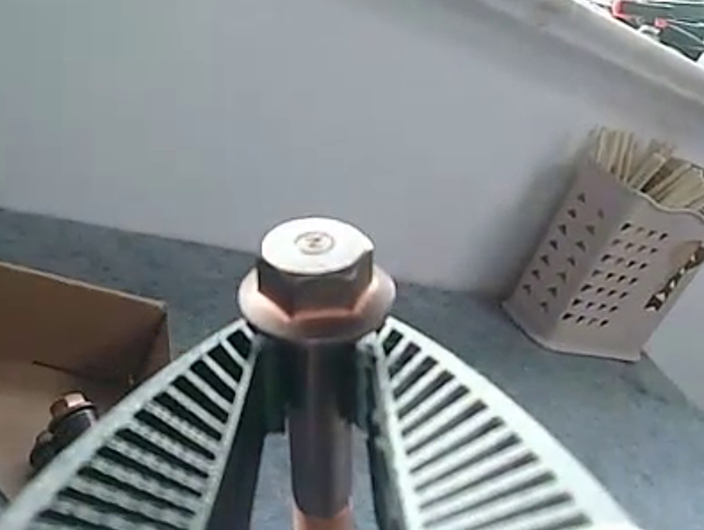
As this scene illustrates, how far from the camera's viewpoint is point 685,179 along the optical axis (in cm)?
80.6

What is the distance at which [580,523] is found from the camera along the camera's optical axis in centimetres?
8.0

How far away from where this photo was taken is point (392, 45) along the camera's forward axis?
571mm

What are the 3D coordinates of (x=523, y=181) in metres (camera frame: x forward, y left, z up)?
(0.712, -0.152, 0.075)

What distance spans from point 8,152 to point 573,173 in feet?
1.589

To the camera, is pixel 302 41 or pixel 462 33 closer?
pixel 302 41

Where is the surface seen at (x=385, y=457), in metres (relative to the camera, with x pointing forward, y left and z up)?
(0.093, -0.004, -0.022)

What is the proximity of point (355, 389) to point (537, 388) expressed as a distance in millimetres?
571

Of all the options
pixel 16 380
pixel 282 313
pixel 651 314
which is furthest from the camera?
pixel 651 314

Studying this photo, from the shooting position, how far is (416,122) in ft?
2.034

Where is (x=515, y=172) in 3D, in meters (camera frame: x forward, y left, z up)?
(0.701, -0.144, 0.081)

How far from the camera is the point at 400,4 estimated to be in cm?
55.5

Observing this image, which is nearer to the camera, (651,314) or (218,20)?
(218,20)

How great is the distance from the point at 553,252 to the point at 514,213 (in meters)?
0.054

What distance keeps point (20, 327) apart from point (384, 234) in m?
0.344

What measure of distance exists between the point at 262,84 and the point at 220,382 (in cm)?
45.7

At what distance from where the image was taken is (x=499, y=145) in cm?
67.4

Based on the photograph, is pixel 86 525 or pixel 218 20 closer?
pixel 86 525

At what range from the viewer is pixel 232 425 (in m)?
0.100

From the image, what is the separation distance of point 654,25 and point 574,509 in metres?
0.886

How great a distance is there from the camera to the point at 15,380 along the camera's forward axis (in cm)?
38.7

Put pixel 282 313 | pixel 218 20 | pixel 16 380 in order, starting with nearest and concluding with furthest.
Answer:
pixel 282 313 → pixel 16 380 → pixel 218 20

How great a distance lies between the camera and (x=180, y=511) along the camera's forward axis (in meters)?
0.086
